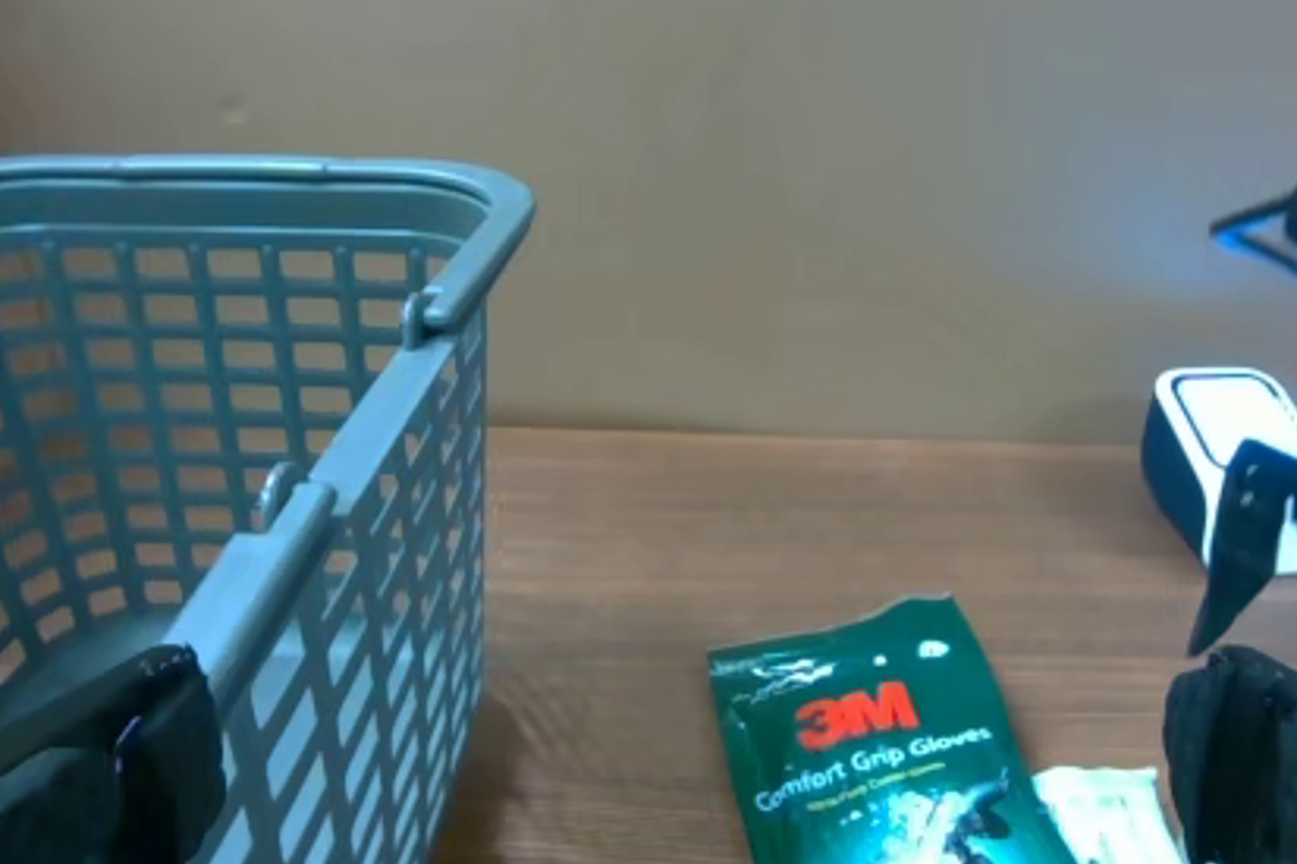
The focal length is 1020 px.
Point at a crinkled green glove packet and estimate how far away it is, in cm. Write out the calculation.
Pixel: (884, 793)
Endpoints: (744, 817), (1015, 746)
Apparent size = sqrt((1015 - 744)^2 + (817 - 746)^2) = 280 px
Physical size: about 12.6 cm
Distance = focal length * physical size / apparent size = 1020 * 12.6 / 280 = 45.9 cm
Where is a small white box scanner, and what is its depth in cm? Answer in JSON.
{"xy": [1220, 403], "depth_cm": 66.5}
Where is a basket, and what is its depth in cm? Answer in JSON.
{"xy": [54, 353], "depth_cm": 51.2}
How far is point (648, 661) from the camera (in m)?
0.568
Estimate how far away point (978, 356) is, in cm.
75.4
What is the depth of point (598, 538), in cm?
67.1
